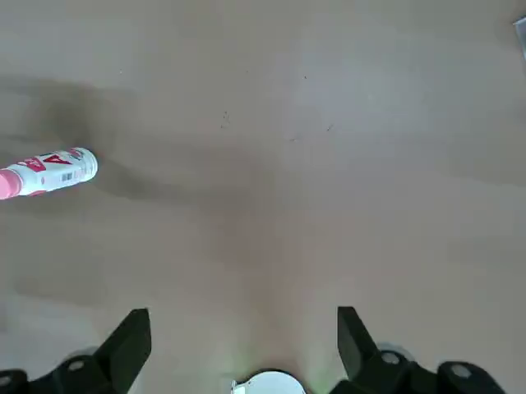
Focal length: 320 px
- Is the gripper more to the left than the pink cap near 10,180 is? Answer yes or no.
- no
- What's the along-axis gap between the gripper tips and the pink cap near 10,180?
- That'd be 28.3cm.
